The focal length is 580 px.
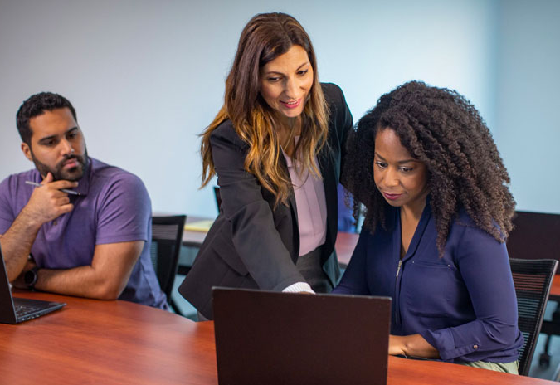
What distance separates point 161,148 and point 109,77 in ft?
2.06

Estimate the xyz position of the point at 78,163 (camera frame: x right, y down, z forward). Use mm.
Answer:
(-740, -108, 2138)

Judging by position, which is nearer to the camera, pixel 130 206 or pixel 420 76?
pixel 130 206

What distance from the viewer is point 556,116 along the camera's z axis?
567cm

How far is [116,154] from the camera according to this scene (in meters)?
3.93

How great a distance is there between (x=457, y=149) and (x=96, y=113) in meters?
2.87

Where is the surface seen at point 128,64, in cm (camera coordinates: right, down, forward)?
(-102, -86, 390)

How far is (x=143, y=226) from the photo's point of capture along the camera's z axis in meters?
2.09

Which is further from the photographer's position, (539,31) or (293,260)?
(539,31)

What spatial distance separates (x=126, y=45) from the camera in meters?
3.86

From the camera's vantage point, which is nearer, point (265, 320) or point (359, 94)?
point (265, 320)

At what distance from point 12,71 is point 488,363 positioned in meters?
3.04

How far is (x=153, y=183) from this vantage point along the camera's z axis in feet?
13.7

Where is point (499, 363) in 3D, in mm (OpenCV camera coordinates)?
(525, 408, 1401)

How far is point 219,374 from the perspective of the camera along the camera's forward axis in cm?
112

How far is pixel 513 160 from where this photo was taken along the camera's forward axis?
5.98m

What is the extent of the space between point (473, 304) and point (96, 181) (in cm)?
138

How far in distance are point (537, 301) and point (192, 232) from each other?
2126 millimetres

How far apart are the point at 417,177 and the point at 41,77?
273 cm

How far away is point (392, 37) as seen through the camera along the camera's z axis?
204 inches

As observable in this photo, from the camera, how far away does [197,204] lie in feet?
14.6

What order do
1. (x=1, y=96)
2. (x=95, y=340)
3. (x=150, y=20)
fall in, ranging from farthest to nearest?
1. (x=150, y=20)
2. (x=1, y=96)
3. (x=95, y=340)

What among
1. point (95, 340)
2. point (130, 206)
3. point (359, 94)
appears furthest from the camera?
point (359, 94)
